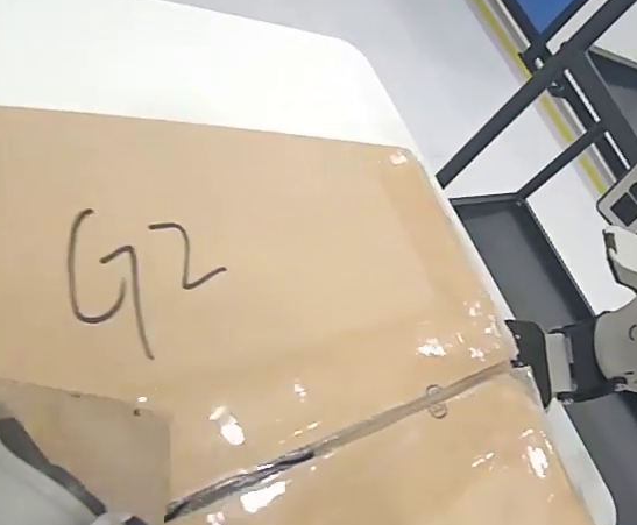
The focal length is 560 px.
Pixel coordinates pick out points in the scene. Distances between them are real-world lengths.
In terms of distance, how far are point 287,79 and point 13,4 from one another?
0.702 feet

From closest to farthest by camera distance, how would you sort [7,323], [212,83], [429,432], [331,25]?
[7,323] < [429,432] < [212,83] < [331,25]

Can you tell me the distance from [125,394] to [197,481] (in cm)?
2.8

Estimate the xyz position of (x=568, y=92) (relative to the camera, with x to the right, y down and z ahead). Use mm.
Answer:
(1241, -866, 2793)

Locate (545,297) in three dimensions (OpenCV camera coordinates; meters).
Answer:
(0.433, 0.059, 1.033)

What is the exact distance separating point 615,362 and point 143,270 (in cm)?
24.0

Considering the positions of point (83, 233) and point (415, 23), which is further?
point (415, 23)

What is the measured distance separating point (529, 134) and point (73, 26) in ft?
7.875

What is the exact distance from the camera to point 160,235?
0.180 meters

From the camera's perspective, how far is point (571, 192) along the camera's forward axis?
2.469 meters

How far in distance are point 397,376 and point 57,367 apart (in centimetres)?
10.9

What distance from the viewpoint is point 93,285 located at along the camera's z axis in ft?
0.522

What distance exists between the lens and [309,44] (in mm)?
618

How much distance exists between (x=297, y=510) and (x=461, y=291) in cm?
14.4

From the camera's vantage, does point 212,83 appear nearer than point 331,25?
Yes

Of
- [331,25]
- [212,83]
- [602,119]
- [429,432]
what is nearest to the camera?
[429,432]

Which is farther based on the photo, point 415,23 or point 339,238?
point 415,23

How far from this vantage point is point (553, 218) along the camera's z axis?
224.5cm

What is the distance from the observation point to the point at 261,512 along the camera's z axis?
145 millimetres

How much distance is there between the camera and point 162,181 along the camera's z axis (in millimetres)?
193

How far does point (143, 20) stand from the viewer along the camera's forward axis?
49.6 centimetres

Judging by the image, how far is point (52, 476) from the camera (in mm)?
86

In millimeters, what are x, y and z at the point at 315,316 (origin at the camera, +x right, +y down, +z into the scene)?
(-1, 18, 196)
